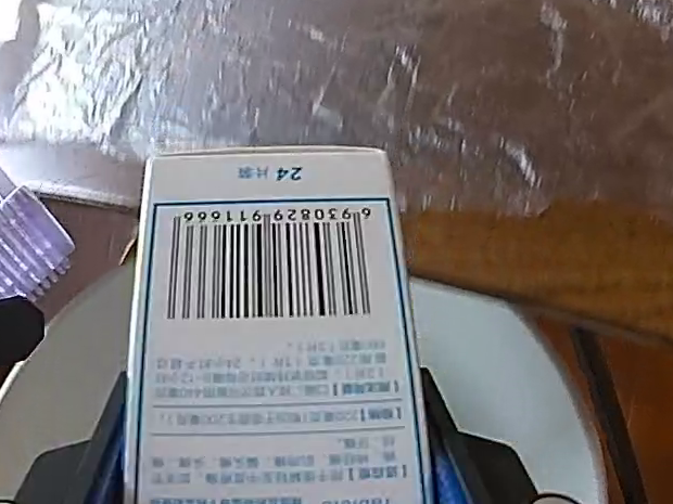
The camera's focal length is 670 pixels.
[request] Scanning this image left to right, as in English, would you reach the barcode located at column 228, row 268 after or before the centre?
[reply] Before
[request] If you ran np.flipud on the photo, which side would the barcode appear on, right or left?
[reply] Left
